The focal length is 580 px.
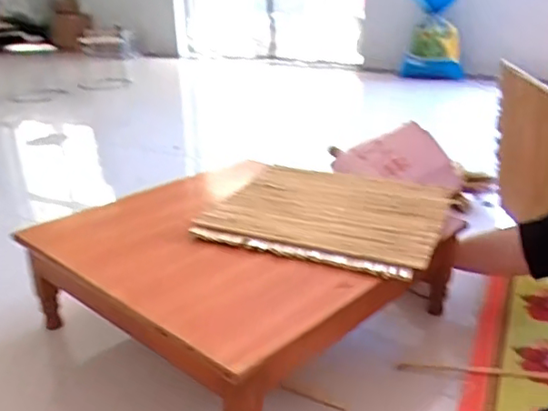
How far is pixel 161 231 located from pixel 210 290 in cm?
21.2

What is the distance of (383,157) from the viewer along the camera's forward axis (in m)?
1.702

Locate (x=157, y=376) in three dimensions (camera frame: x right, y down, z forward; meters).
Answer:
(-0.209, 0.308, 1.038)

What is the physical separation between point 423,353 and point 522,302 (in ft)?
0.869

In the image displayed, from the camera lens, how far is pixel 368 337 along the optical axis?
1384 millimetres

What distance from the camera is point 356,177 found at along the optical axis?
4.374ft

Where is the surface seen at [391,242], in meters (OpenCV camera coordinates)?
(0.222, 0.070, 1.089)

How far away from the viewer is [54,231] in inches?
42.90

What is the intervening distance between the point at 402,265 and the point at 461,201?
82.3 centimetres

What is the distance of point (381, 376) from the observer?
3.514 ft

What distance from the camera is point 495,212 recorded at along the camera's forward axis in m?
1.767

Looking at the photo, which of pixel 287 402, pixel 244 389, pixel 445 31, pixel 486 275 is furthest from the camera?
pixel 445 31

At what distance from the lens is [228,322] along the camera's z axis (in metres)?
0.901

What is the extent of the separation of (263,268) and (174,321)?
0.210 m

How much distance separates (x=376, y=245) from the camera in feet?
3.539

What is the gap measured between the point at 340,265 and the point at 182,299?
0.959 ft

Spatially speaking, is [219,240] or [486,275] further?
[486,275]

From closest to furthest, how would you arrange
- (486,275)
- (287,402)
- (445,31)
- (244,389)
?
(244,389)
(287,402)
(486,275)
(445,31)

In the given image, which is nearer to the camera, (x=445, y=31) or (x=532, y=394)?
(x=532, y=394)

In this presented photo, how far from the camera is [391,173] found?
5.127 ft

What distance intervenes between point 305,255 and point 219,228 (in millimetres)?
189

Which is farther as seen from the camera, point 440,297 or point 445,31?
point 445,31

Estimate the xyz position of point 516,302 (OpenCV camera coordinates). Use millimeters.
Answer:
(566, 226, 1332)
